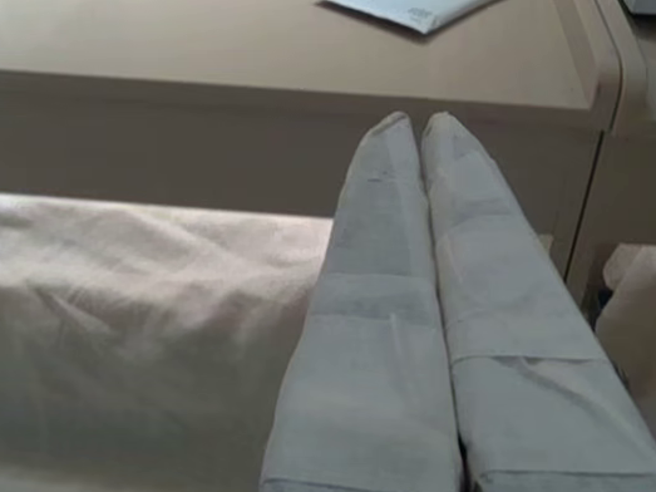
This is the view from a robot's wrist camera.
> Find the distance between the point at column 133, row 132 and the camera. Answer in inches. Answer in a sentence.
The point at column 133, row 132 is at a depth of 20.7 inches.
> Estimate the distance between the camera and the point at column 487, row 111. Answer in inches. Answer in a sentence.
The image puts the point at column 487, row 111 at a depth of 19.3 inches.
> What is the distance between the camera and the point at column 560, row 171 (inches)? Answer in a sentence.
The point at column 560, row 171 appears at a camera distance of 20.6 inches.
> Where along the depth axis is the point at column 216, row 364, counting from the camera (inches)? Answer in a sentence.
Along the camera's viewing axis, the point at column 216, row 364 is 32.0 inches out.
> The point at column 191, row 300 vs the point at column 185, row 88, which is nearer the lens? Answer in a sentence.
Between the point at column 191, row 300 and the point at column 185, row 88, the lens is nearest to the point at column 185, row 88.
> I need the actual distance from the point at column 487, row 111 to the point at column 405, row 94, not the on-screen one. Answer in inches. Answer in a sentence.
The 3D distance between the point at column 487, row 111 and the point at column 405, row 94 comes to 2.0 inches.
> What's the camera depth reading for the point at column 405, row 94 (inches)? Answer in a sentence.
Relative to the camera, the point at column 405, row 94 sits at a depth of 19.4 inches.
